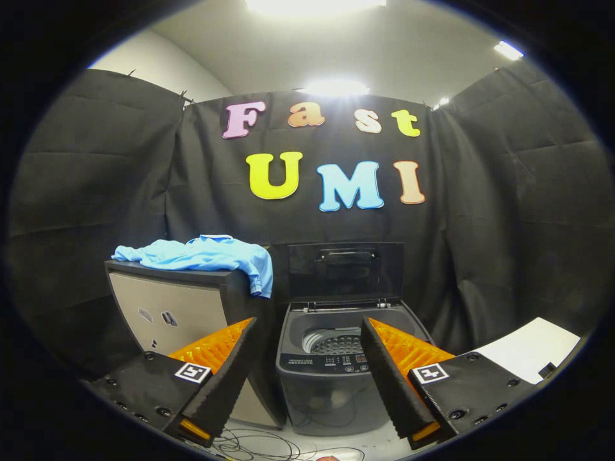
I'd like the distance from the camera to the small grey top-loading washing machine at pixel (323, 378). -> About 32.6 centimeters.
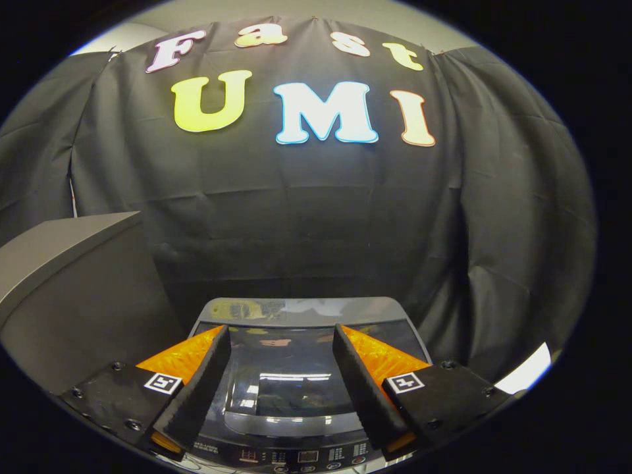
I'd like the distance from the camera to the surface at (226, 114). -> About 60.7 centimeters.
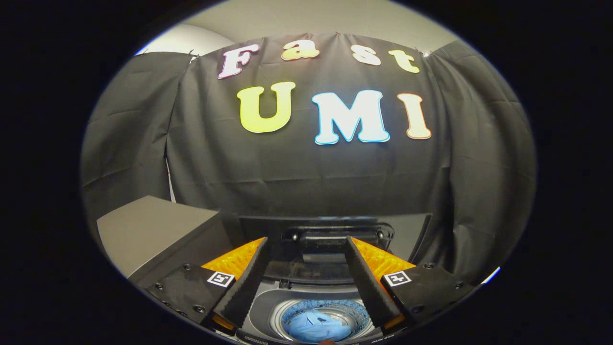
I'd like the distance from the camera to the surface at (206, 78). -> About 60.6 centimeters.
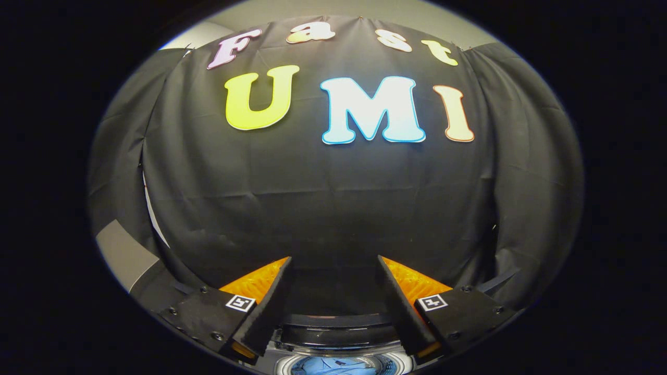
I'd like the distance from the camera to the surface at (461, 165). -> About 52.8 centimeters.
